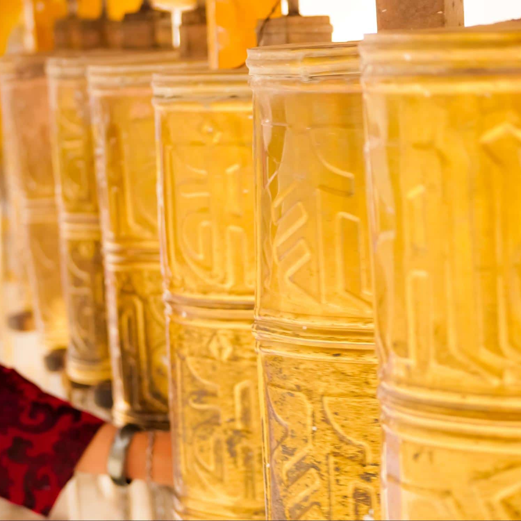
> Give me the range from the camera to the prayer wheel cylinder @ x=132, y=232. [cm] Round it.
177 cm
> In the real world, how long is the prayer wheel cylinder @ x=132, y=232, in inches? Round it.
16 in
